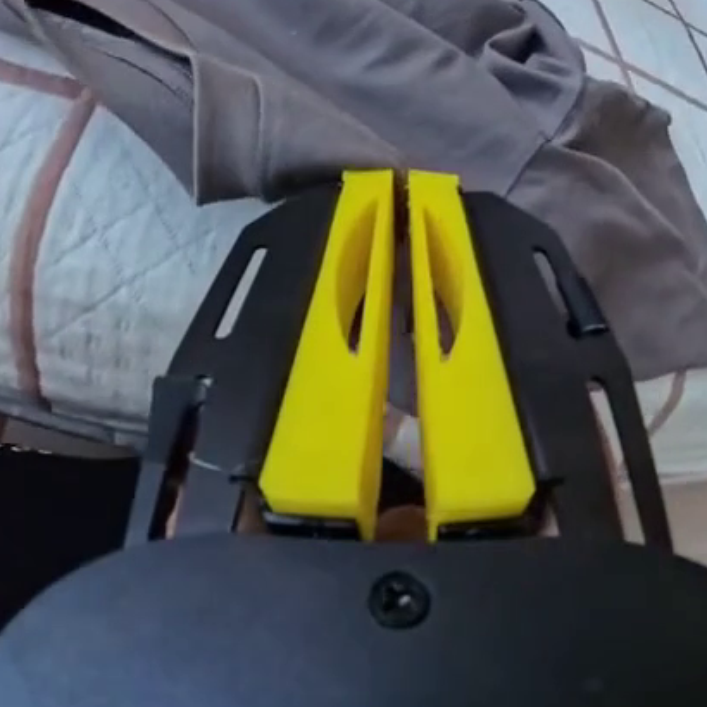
Which is the more distant of the surface at column 231, row 473 and the surface at column 106, row 269?
Answer:
surface at column 106, row 269
nearer the camera? the surface at column 125, row 138 or the surface at column 654, row 394
Answer:
surface at column 125, row 138
Compute the depth of the surface at column 528, row 411 in camera coordinates. Give it in centimeters. Leave out the unit.
Answer:
7.1
Let me know whether the surface at column 683, row 11 is farther from the camera than 20 cm.
Answer:
Yes.
